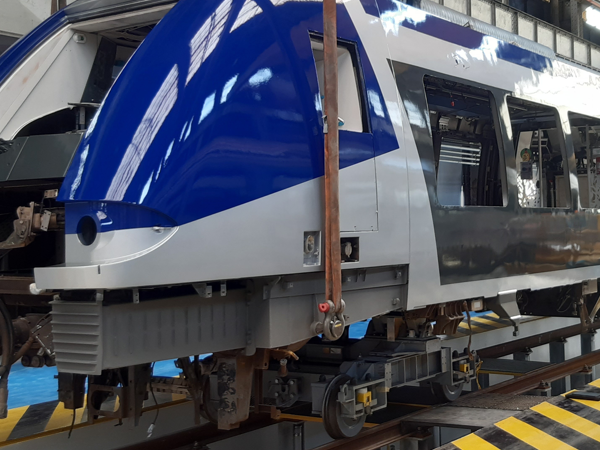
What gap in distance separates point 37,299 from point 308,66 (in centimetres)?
206

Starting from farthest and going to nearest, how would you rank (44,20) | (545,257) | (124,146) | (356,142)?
1. (545,257)
2. (44,20)
3. (356,142)
4. (124,146)

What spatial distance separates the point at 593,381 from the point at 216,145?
4390mm

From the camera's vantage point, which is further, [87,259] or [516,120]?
[516,120]

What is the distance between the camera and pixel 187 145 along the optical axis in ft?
12.3

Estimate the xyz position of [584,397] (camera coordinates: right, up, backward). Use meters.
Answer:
(2.25, -1.37, -6.04)

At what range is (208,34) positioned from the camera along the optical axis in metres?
3.94

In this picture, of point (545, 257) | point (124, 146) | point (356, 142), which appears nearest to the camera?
point (124, 146)

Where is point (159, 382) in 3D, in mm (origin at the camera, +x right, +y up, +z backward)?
(-859, -965, -4868)

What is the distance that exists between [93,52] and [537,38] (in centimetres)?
1650

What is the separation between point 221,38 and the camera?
3969 mm

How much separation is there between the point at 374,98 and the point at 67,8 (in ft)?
6.65

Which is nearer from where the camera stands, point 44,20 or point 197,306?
point 197,306

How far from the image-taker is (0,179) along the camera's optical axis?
173 inches

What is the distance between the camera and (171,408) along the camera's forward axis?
6280 millimetres

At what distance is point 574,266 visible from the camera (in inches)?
273

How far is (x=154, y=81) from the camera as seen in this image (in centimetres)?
378

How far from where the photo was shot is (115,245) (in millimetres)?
3632

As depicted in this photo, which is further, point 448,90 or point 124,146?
point 448,90

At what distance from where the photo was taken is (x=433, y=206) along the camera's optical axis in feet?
17.0

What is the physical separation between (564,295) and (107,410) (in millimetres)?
4499

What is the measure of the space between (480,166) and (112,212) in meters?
4.31

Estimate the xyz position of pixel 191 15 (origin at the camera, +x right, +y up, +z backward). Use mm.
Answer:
(-550, 1065, -3971)
